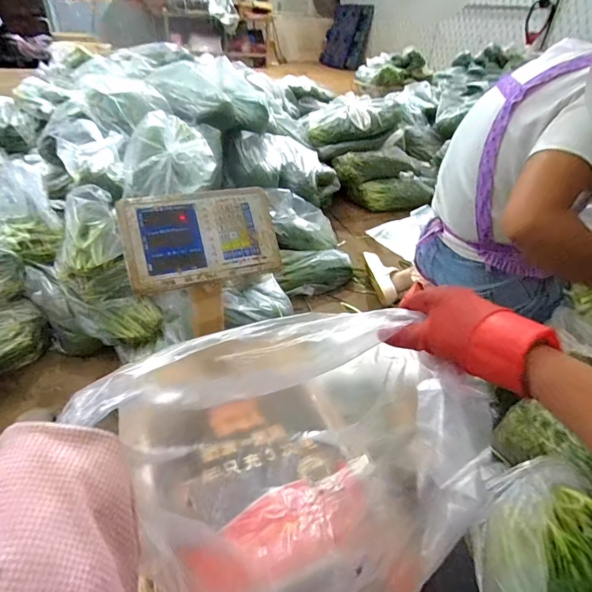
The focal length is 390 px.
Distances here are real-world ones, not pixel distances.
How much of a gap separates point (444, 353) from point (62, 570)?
1.029 ft

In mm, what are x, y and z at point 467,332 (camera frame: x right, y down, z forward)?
(148, 31, 341)

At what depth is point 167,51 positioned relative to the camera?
6.152ft

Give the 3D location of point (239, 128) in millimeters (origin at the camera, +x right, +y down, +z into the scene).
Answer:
(-210, -621, 1459)

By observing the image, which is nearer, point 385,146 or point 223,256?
point 223,256

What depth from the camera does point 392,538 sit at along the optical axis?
384 millimetres

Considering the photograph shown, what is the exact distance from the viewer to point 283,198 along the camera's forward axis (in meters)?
1.41

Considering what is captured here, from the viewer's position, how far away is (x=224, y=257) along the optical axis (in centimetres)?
63.0

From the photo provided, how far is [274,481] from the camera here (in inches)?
21.18

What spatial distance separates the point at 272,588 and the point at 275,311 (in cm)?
74.8

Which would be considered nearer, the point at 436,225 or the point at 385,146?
the point at 436,225

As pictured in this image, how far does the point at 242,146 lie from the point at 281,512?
125.5 centimetres

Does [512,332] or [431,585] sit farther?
[431,585]

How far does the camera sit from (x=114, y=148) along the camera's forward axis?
118.8 centimetres

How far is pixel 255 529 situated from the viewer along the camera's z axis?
0.48m

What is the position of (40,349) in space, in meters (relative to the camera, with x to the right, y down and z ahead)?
(-0.671, 0.141, 1.035)

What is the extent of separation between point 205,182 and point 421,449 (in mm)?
1083

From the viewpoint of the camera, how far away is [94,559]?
0.23m

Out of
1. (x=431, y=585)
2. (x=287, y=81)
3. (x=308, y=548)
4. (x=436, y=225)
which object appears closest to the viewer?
(x=308, y=548)

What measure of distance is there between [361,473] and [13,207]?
3.992 ft

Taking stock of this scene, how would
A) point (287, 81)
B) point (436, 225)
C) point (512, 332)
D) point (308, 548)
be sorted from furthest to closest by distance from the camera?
point (287, 81)
point (436, 225)
point (308, 548)
point (512, 332)

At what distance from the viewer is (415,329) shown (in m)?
0.38

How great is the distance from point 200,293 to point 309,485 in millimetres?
356
